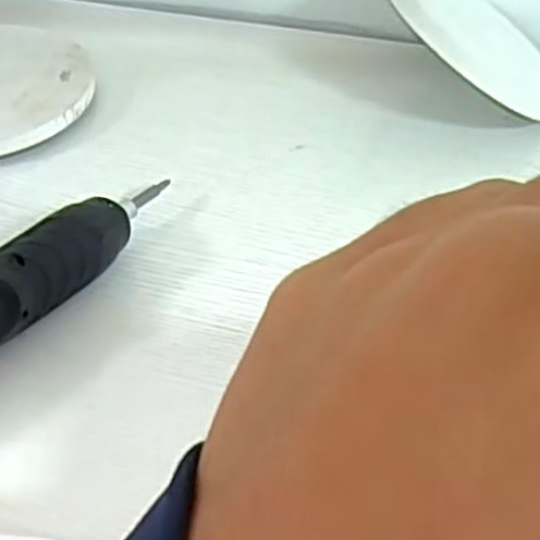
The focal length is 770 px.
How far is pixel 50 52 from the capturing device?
1.905 feet

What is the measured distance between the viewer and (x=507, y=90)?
49.7 cm

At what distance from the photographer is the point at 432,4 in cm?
51.7

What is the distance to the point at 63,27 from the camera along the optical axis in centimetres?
61.3

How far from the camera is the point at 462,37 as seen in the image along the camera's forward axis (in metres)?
0.513

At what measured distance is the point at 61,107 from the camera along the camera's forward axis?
20.67 inches

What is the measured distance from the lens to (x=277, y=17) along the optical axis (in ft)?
2.255

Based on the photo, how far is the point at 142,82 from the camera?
0.584 meters
